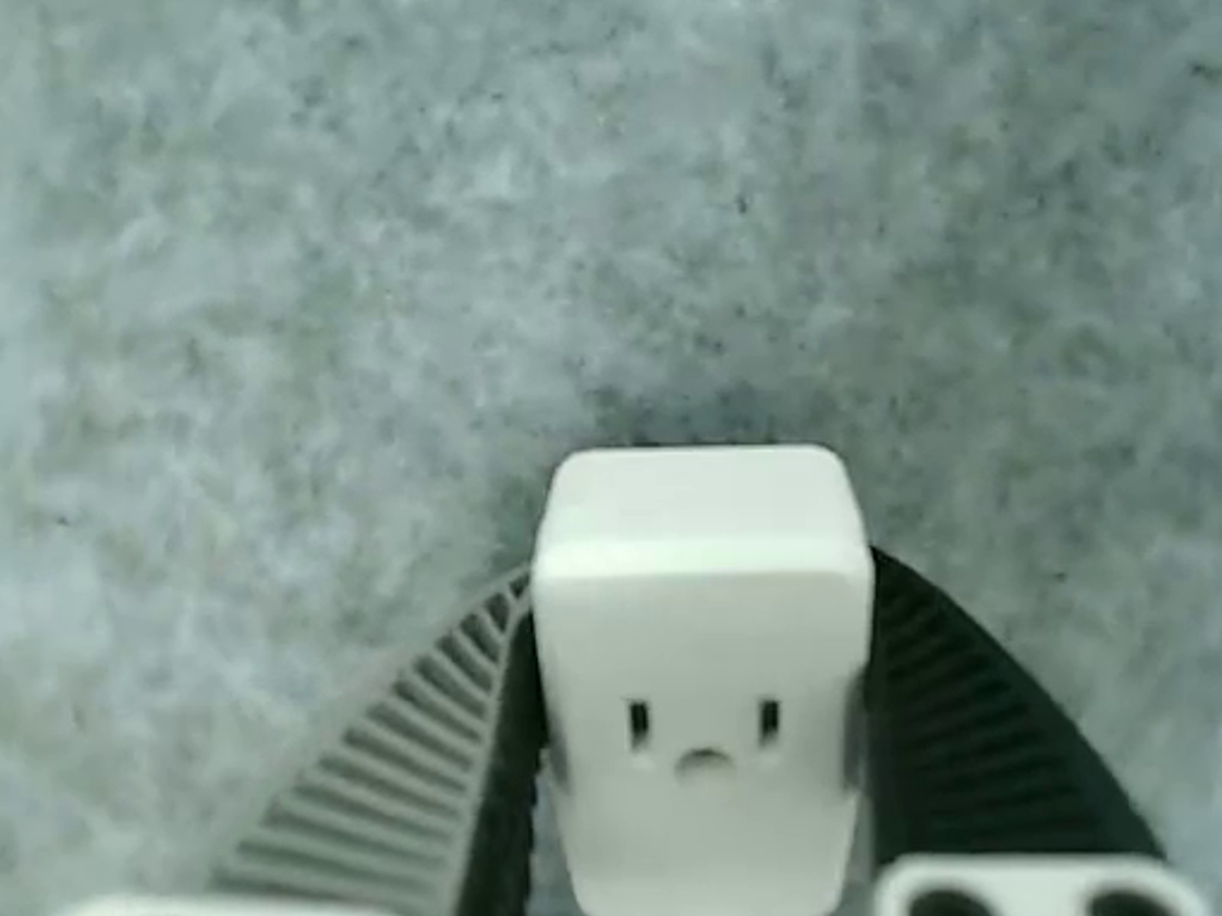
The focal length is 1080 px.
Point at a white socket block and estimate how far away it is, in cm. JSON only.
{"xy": [704, 572], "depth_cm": 9.3}
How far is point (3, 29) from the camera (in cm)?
9.6
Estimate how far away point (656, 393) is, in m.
0.117
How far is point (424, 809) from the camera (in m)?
0.082
